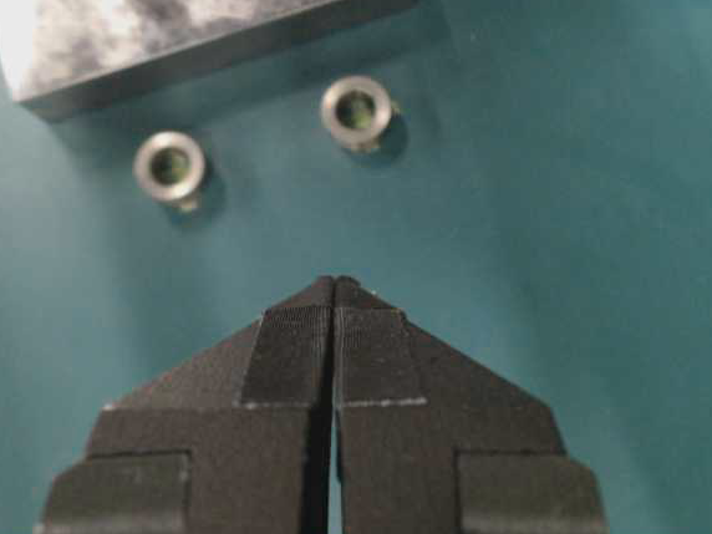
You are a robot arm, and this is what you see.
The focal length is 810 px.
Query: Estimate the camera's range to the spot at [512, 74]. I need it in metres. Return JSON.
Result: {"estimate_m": 0.30}
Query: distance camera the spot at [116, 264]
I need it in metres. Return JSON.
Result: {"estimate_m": 0.30}
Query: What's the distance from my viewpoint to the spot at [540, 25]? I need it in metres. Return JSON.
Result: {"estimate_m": 0.30}
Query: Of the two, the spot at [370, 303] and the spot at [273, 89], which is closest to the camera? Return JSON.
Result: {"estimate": "spot at [370, 303]"}
